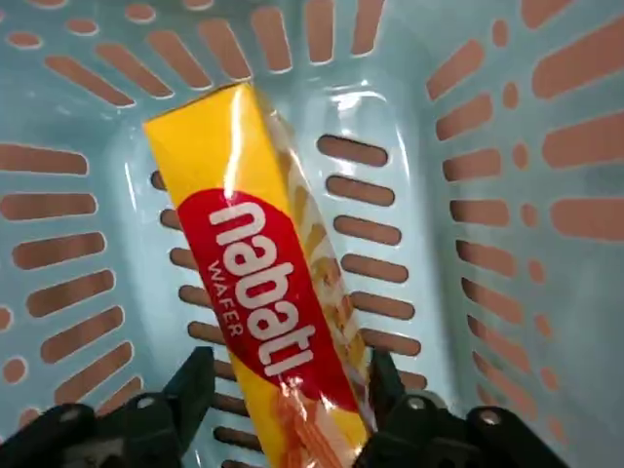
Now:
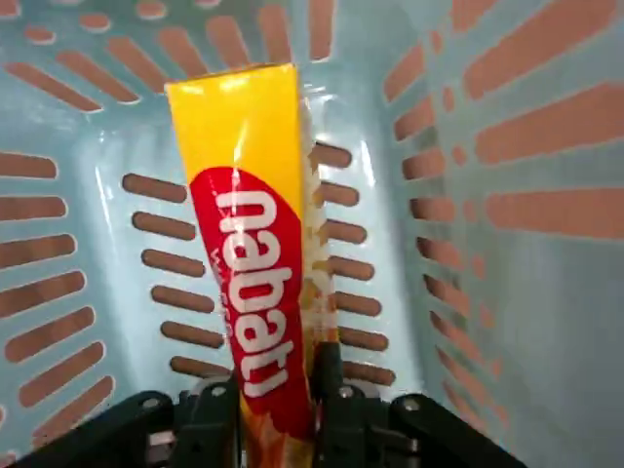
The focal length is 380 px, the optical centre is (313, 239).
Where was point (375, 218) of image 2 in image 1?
[411, 220]
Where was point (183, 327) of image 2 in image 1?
[211, 327]
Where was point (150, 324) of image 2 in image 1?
[177, 324]
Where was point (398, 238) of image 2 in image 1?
[434, 240]
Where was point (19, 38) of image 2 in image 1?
[63, 30]
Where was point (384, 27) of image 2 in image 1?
[436, 20]
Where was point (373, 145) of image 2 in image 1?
[411, 145]
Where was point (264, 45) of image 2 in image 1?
[307, 38]
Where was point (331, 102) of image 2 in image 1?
[367, 99]
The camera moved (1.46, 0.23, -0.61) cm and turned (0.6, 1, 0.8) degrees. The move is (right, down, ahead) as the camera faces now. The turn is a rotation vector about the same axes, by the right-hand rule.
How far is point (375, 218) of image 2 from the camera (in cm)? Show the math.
In image 1: (411, 220)
Lens distortion: small
Without the rotation = (411, 220) rotated by (-0.6, -1, -0.8) degrees = (404, 223)
Disparity in x = 404 - 375 = 29 px
Pixels from centre = 404 - 313 = 91 px
Depth = (focal length × move right - pixels from centre × move ahead) / disparity = (380 × 1.46 - 91 × (-0.61)) / 29 = (554.8 - (-55.51)) / 29 = 610.31 / 29 = 21.0 cm
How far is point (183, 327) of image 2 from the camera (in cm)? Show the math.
In image 1: (211, 327)
Lens distortion: small
Without the rotation = (211, 327) rotated by (-0.6, -1, -0.8) degrees = (205, 333)
Disparity in x = 205 - 183 = 22 px
Pixels from centre = 205 - 313 = -108 px
Depth = (focal length × move right - pixels from centre × move ahead) / disparity = (380 × 1.46 - (-108) × (-0.61)) / 22 = (554.8 - 65.88) / 22 = 488.92 / 22 = 22.2 cm
